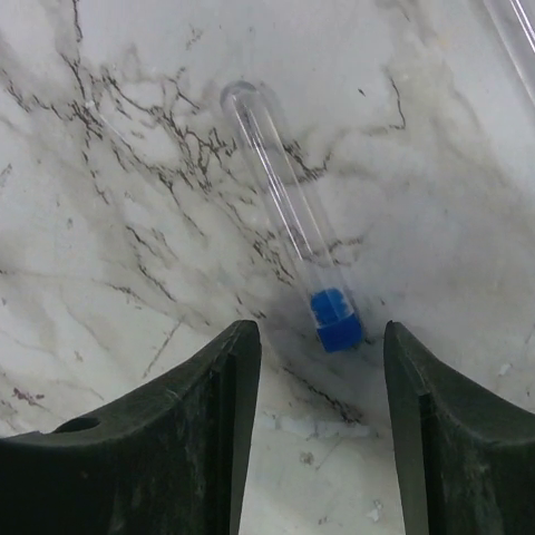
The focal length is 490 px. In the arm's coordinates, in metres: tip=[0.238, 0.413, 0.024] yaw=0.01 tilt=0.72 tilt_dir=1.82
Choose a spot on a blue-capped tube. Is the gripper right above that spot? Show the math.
Blue-capped tube: at (297, 214)
Going straight down, the gripper lands at: (320, 331)
Offset right in the picture ≈ -0.009 m
Offset up in the picture ≈ 0.036 m
Picture right, in the arm's axes = (cos(yaw), sin(yaw)) = (cos(0.01), sin(0.01)) = (1.000, 0.010)
Picture up, in the arm's axes = (-sin(yaw), cos(yaw)) = (-0.010, 1.000)
Move = offset right × picture right + offset up × picture up = -0.009 × (1.000, 0.010) + 0.036 × (-0.010, 1.000) = (-0.009, 0.036) m
Goal = tip + move = (0.238, 0.413) + (-0.009, 0.036) = (0.229, 0.449) m
Distance to move = √((-0.009)² + 0.036²) = 0.037 m
Lined up (within 0.02 m)? 0.037 ≥ 0.02, so no
